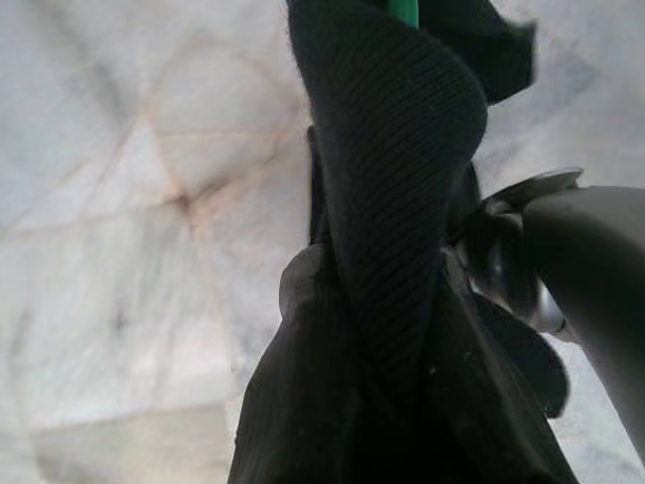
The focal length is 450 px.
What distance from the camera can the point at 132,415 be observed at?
68.1 centimetres

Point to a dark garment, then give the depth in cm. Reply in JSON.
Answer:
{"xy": [388, 205], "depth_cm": 6.1}

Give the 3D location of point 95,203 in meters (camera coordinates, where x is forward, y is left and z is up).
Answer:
(0.653, 0.329, 0.055)

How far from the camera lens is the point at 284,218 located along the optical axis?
0.62 meters

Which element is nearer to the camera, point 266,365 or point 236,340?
point 266,365

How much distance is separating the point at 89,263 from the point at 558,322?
630 millimetres

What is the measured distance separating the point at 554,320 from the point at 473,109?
0.780 feet

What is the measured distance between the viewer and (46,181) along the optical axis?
0.66 metres

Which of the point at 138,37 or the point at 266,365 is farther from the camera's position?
the point at 138,37

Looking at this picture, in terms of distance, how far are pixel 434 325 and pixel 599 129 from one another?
625 mm

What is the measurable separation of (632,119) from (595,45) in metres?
0.10

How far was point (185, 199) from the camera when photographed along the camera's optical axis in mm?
633

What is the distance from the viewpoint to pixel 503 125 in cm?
57.4

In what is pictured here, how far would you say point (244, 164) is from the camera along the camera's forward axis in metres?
0.62

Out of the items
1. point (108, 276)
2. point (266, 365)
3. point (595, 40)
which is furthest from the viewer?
point (108, 276)

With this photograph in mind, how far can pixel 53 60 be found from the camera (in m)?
0.64

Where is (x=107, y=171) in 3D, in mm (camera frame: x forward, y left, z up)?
(646, 307, 101)

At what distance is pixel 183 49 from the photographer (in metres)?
0.61
